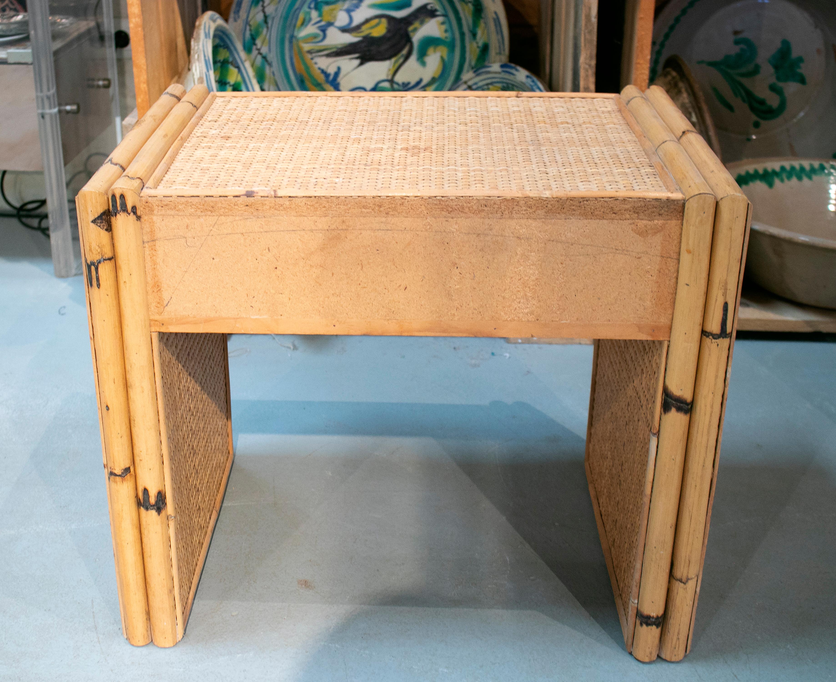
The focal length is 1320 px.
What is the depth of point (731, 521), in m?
1.451
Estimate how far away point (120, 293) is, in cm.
111.8
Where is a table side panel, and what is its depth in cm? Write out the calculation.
Pixel: (412, 267)
Edge pixels: (149, 263), (675, 267)
Apparent size = √((675 − 149)² + (267 − 263)²) = 526 px
Actual size ≈ 44.2 cm
Distance from the camera = focal length × actual size ÷ apparent size = 1320 × 44.2 ÷ 526 = 110.9 cm
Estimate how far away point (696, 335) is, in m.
1.121
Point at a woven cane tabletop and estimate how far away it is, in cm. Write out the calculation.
Pixel: (410, 148)
Edge pixels: (176, 156), (639, 148)
Apparent size = √((639 − 176)² + (156 − 148)²) = 463 px
Actual size ≈ 42.3 cm
Distance from the camera = focal length × actual size ÷ apparent size = 1320 × 42.3 ÷ 463 = 120.6 cm
